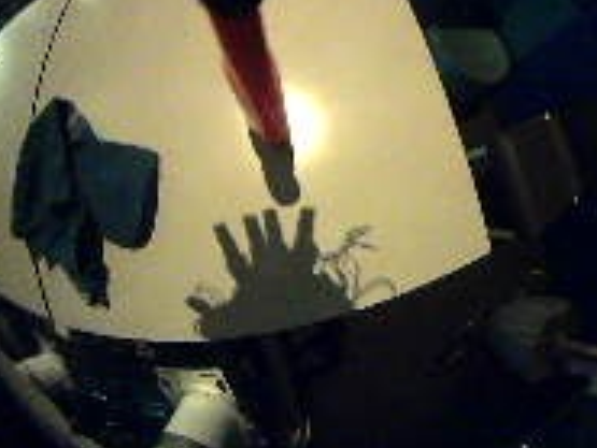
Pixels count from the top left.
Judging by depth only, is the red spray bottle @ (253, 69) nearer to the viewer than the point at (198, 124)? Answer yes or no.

Yes.

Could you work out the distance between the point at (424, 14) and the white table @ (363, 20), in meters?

0.896

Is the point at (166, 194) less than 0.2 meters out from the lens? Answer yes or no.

No.

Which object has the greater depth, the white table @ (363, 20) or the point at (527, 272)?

point at (527, 272)

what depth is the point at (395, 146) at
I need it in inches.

12.7

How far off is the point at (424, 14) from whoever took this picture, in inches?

29.2

